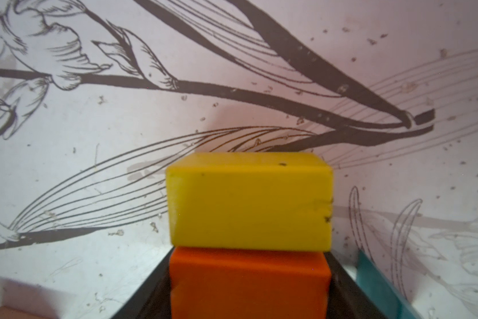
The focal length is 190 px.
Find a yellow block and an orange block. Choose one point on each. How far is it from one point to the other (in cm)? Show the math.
Yellow block: pixel (249, 201), depth ≈ 6.9 cm
Orange block: pixel (249, 282), depth ≈ 7.0 cm
Offset across the image ≈ 2.7 cm
Depth offset = 7.0 − 6.9 = 0.1 cm
Straight-line distance = √(offset across the image² + depth offset²) = √(2.7² + 0.1²) = 2.7 cm
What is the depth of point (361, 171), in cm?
9.4
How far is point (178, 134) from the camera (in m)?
0.099
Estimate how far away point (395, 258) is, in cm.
9.8
